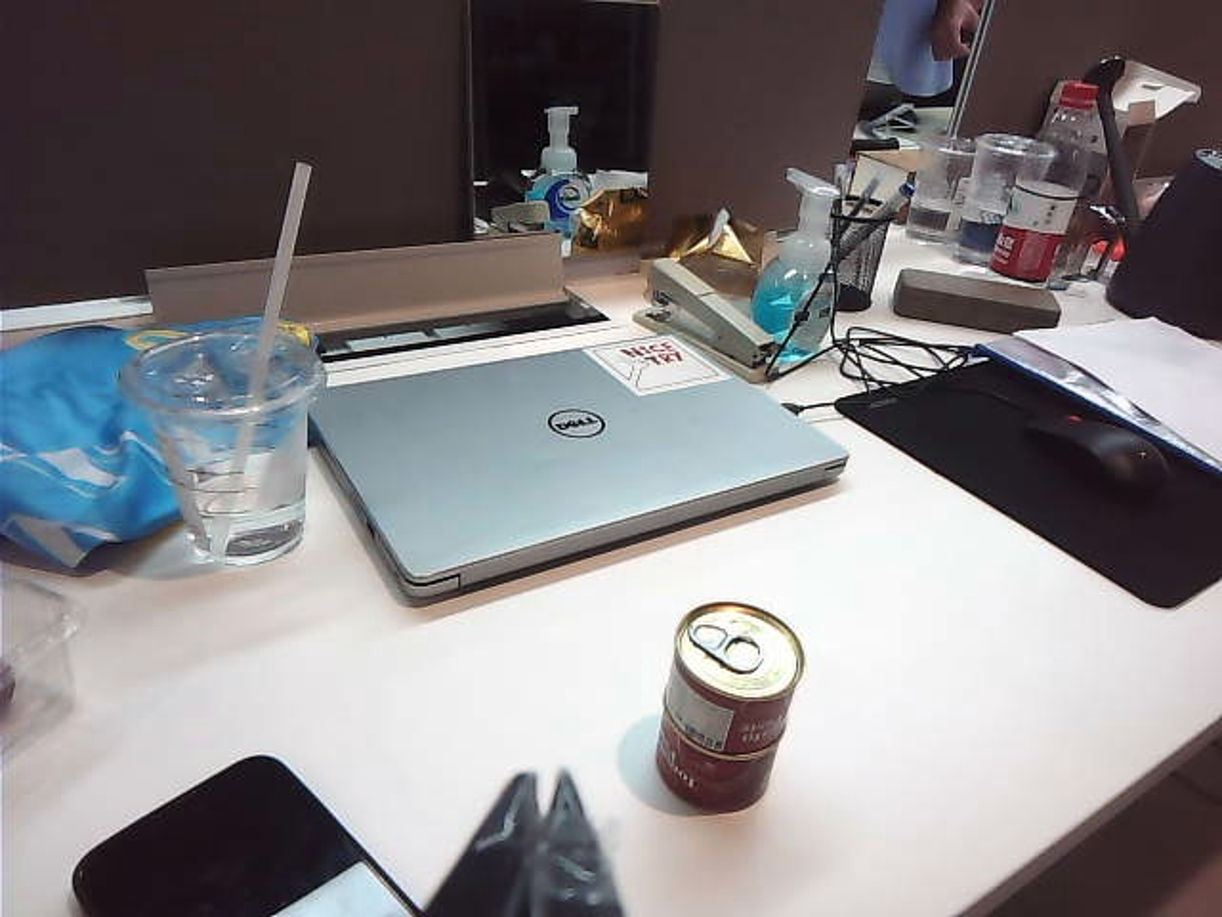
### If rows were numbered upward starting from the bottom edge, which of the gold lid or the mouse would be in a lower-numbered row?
the gold lid

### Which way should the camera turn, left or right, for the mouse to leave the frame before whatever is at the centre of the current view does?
left

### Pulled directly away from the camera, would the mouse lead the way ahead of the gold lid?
yes

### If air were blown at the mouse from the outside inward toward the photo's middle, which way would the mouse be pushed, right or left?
left

